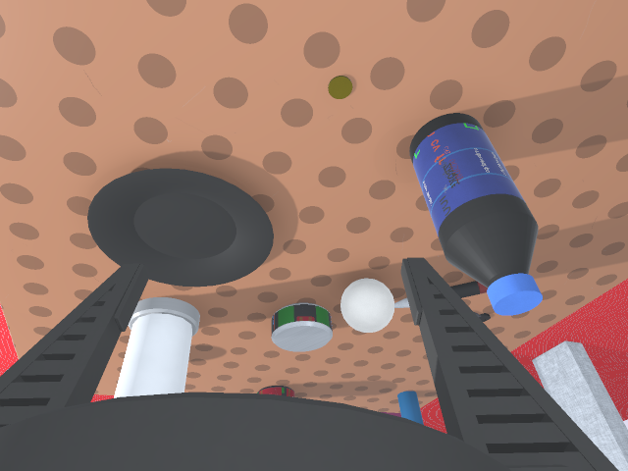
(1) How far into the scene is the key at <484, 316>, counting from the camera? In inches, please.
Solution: Close to 24 inches.
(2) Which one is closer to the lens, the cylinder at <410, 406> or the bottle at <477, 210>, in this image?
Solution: The bottle sits closer.
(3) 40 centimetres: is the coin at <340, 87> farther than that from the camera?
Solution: no
